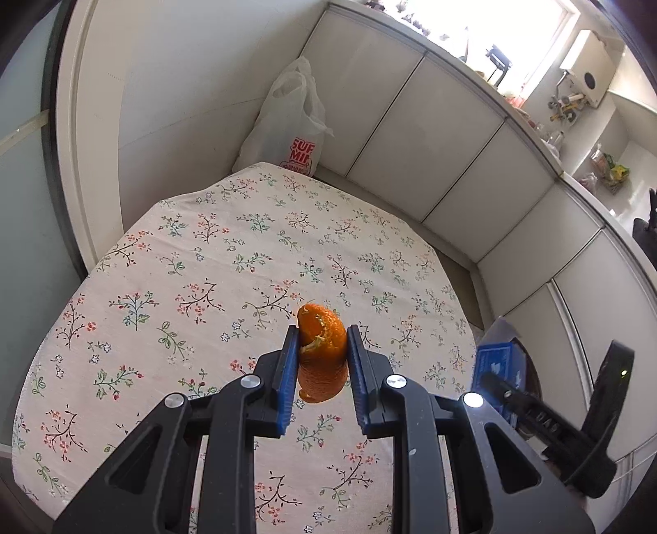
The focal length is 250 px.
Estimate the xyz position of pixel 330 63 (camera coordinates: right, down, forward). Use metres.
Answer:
(0.022, -0.756, 0.686)

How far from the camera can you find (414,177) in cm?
94.7

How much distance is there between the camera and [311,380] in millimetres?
109

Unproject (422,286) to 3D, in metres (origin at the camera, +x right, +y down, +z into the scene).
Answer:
(0.184, 0.027, 0.450)

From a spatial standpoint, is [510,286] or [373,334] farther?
[510,286]

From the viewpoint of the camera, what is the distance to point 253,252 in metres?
0.33

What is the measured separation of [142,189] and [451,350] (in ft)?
2.15

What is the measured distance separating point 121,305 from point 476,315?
1227mm

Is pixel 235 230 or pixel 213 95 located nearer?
pixel 235 230

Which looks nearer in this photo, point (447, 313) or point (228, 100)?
point (447, 313)

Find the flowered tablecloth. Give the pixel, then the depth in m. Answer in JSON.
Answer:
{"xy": [205, 267], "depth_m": 0.276}

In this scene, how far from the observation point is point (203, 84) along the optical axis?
37.7cm

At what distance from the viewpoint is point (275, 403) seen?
0.07 metres

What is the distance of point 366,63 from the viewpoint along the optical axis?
665 mm

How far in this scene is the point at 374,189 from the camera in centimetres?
103.1

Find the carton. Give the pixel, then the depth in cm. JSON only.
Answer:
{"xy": [497, 365], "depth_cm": 18.6}

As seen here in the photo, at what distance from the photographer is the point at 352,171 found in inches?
39.09

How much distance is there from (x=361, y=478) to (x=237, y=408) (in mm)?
232

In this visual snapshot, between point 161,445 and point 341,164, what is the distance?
1061mm
